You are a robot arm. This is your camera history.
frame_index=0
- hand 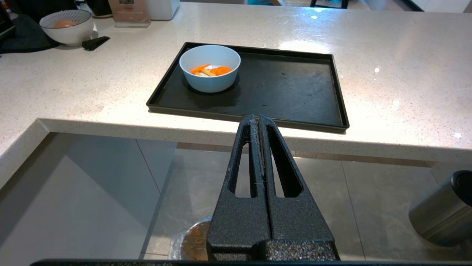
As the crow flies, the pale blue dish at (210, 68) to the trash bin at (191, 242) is 0.623 metres.
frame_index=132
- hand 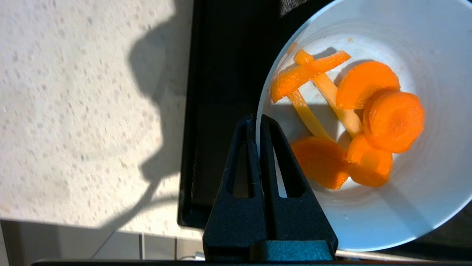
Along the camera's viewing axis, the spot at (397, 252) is 0.175 metres out.
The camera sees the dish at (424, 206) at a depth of 0.141 metres.
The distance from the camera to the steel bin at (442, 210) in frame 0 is 0.991 metres.
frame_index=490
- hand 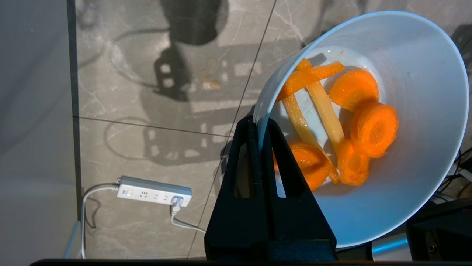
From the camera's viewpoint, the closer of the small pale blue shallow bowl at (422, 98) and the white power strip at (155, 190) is the small pale blue shallow bowl.
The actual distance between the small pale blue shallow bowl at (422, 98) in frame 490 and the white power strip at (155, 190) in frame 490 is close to 0.679 metres.
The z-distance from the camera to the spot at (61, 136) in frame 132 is 0.170 metres.
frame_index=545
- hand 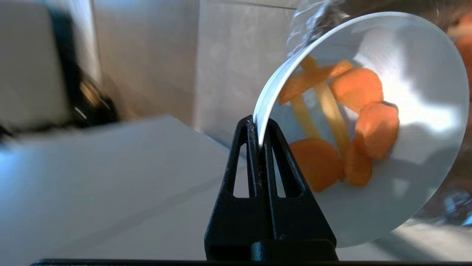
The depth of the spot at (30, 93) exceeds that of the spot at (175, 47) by 0.811 metres.
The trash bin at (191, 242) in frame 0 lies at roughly 0.845 metres from the camera.
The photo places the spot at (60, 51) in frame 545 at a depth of 1.691 metres.
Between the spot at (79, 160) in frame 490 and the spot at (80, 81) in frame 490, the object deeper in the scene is the spot at (79, 160) in frame 490.
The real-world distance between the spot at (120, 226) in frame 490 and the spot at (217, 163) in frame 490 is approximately 0.401 metres.
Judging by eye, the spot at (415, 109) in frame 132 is 0.138 metres from the camera.
